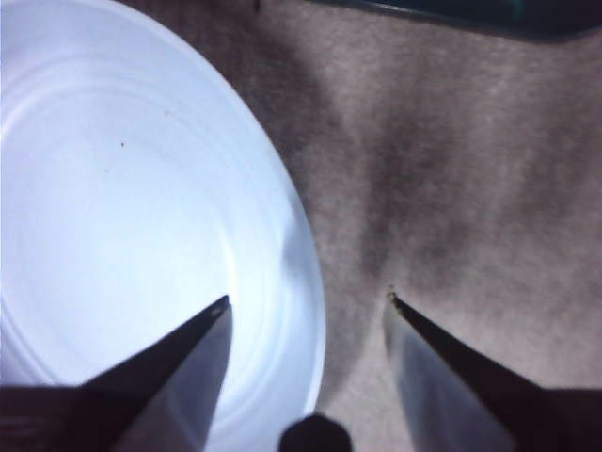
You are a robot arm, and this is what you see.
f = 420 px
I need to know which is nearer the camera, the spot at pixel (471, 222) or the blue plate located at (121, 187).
The spot at pixel (471, 222)

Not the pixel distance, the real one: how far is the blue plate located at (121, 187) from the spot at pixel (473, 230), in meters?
0.126 meters

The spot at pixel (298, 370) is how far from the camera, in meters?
0.140 meters

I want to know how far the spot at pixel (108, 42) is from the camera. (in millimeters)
138 millimeters

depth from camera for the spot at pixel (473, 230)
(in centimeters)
13.1 centimeters

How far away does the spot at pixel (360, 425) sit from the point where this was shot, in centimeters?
15.8 centimeters

